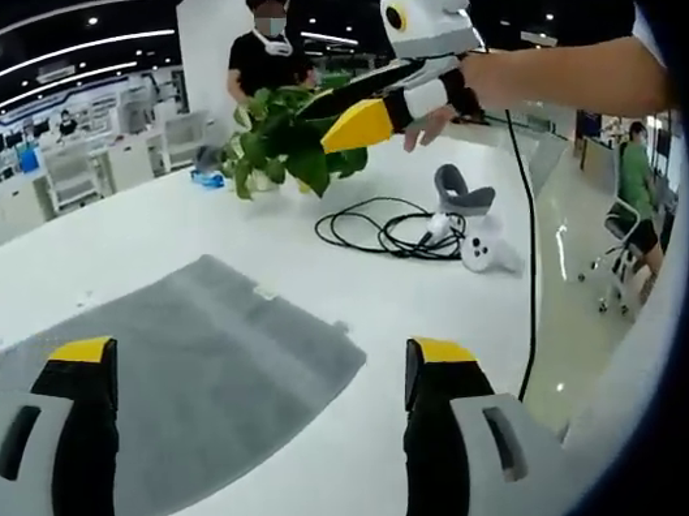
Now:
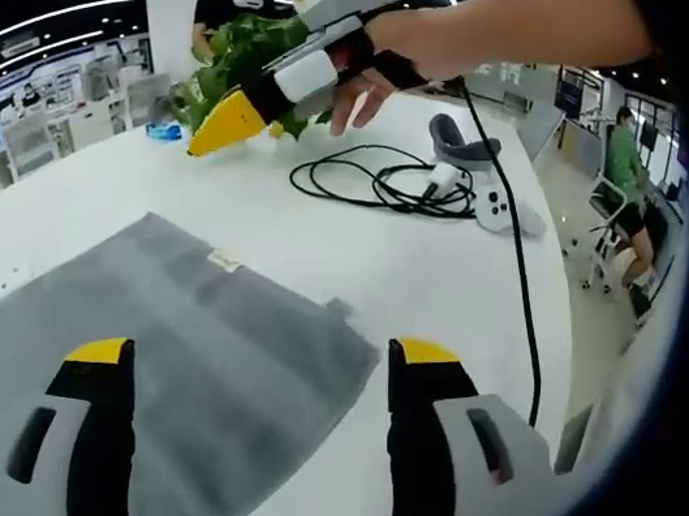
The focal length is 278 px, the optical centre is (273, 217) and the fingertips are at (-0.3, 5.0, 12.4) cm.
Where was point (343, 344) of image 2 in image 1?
[341, 349]
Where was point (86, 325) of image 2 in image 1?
[160, 336]
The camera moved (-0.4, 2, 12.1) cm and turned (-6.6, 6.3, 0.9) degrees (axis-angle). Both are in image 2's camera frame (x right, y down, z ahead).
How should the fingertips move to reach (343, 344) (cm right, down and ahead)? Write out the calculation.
Same point in image 1: (341, 349)
Lens distortion: too large to triangulate
Estimated depth ≈ 19.9 cm
Right of the camera ≈ 5.6 cm
Down from the camera ≈ 10.1 cm
Offset = (right, down, depth) - fingertips = (5.6, 10.1, 19.9) - (-0.3, 5.0, 12.4) = (5.9, 5.1, 7.5) cm
Between the fingers? no
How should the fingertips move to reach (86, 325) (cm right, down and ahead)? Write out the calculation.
Same point in image 1: (160, 336)
Lens distortion: too large to triangulate
Estimated depth ≈ 21.1 cm
Right of the camera ≈ -18.2 cm
Down from the camera ≈ 10.5 cm
Offset = (right, down, depth) - fingertips = (-18.2, 10.5, 21.1) - (-0.3, 5.0, 12.4) = (-17.9, 5.5, 8.7) cm
Between the fingers? no
